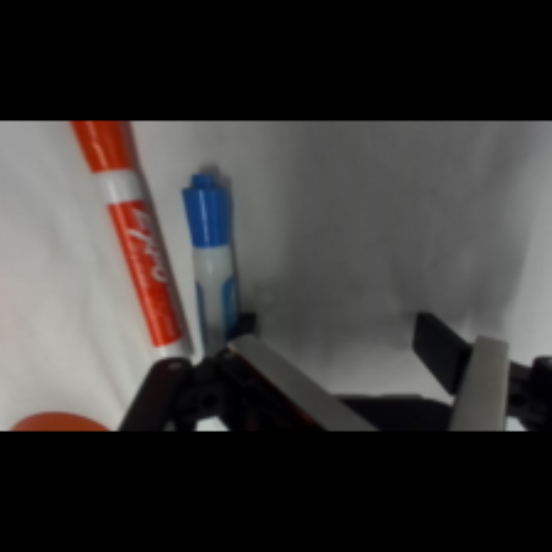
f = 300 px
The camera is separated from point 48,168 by 13 cm.
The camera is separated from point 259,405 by 9 cm.
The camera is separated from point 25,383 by 16 cm.
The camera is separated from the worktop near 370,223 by 13 cm.
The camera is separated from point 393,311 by 15 cm.
